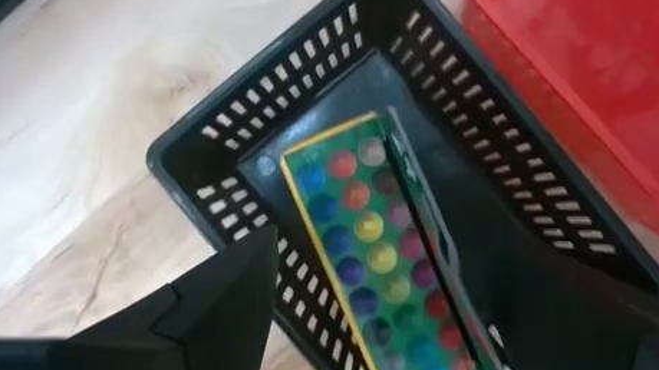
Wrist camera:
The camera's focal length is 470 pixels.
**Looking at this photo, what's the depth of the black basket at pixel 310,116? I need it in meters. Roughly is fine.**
about 0.21 meters

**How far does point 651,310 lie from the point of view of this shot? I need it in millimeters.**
about 67 millimeters

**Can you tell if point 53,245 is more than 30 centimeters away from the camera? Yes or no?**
no

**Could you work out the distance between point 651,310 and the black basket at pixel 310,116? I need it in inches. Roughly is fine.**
about 6 inches

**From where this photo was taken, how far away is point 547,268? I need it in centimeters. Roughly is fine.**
about 8 centimeters

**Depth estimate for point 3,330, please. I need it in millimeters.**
about 219 millimeters

